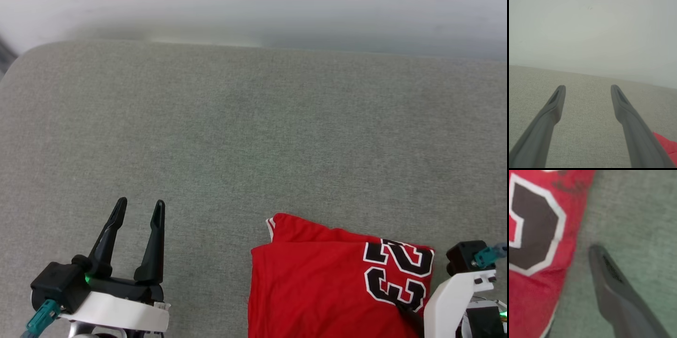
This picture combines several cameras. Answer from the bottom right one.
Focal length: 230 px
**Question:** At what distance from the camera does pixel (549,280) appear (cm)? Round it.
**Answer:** That's 10 cm.

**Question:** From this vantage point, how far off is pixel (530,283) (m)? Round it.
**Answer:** It's roughly 0.10 m from the lens.

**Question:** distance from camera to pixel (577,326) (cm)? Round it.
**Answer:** Around 12 cm.

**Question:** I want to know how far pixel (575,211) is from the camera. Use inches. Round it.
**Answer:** About 4 in from the camera.

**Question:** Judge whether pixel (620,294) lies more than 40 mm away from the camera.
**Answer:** yes

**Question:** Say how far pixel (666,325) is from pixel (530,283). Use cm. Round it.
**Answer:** Around 6 cm, point to point.

